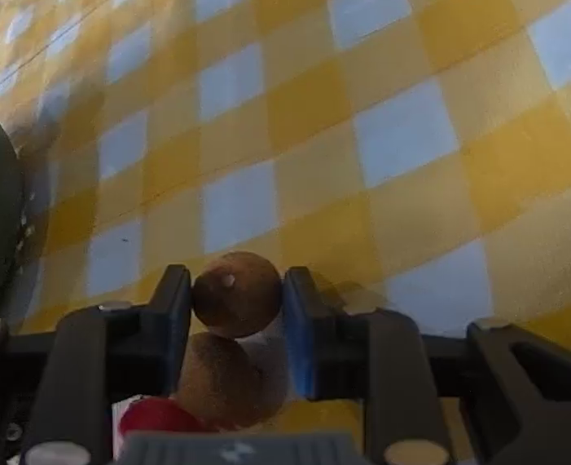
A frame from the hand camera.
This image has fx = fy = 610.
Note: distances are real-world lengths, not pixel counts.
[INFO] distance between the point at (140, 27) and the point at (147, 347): 9 in
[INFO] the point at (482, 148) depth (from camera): 6 in
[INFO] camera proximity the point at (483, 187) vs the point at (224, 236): The point at (483, 187)
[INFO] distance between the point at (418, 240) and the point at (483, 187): 1 in
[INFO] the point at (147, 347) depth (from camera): 4 in
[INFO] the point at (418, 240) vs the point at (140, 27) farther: The point at (140, 27)
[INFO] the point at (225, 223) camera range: 8 in
